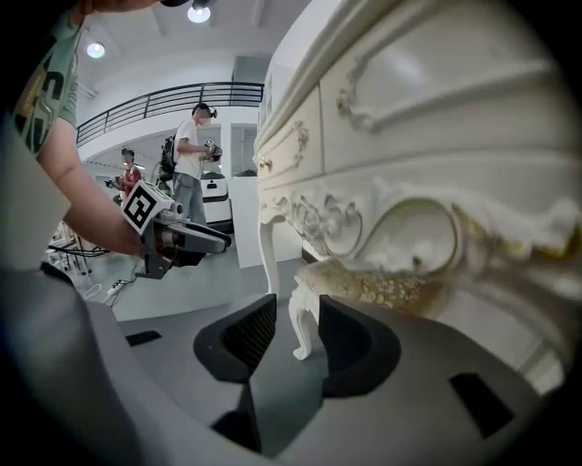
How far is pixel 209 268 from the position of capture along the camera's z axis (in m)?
1.169

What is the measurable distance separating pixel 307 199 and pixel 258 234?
473 millimetres

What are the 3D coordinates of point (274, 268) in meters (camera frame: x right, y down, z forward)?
(-0.093, 0.193, 0.634)

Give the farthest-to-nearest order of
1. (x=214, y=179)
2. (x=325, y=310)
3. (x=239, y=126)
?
(x=239, y=126) > (x=214, y=179) > (x=325, y=310)

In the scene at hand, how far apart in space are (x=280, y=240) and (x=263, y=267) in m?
0.287

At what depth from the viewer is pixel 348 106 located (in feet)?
0.280

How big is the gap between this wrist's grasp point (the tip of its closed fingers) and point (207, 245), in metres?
0.158

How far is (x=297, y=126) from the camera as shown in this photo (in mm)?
178

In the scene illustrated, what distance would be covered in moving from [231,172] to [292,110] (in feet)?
10.388

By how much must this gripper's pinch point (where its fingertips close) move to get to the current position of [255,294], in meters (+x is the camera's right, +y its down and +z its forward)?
(-0.252, 0.400, 0.765)

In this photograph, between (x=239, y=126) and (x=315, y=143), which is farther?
(x=239, y=126)

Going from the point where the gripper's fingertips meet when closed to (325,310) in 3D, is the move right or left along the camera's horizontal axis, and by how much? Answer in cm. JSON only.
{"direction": "right", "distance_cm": 3.0}

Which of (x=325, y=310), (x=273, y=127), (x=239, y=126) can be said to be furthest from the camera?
(x=239, y=126)

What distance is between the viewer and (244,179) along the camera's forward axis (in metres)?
1.017

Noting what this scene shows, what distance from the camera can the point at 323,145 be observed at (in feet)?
0.428

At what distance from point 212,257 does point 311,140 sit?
1612mm

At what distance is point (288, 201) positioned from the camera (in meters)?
0.223

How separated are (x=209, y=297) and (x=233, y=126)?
11.512ft

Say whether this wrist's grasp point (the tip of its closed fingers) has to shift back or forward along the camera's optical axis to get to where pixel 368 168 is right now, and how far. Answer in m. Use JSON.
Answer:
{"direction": "back", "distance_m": 0.024}

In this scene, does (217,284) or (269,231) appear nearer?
(269,231)

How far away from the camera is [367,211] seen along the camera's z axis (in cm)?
8.5

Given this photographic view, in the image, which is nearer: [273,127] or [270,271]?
[273,127]

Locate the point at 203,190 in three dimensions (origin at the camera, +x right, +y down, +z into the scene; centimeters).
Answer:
(-151.8, -63.0, 202.5)

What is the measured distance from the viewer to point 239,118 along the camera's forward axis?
2528mm

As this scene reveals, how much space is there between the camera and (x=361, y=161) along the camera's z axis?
8.7cm

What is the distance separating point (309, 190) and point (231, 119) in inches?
142.92

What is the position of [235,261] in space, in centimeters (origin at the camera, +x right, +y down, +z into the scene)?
(-58.0, 33.5, 130.0)
